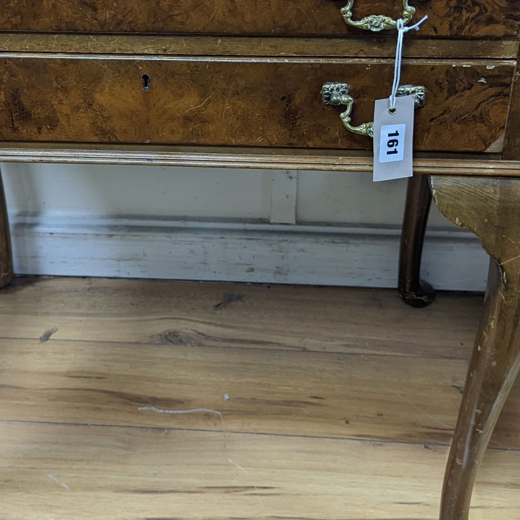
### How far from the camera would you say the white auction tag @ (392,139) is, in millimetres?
833 millimetres

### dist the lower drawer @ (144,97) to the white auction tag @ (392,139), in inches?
7 inches

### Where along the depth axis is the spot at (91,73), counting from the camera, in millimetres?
848 millimetres

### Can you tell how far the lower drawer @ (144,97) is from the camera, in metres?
0.85 metres

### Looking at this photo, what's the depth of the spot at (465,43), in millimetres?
808 millimetres

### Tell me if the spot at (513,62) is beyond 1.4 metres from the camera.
no

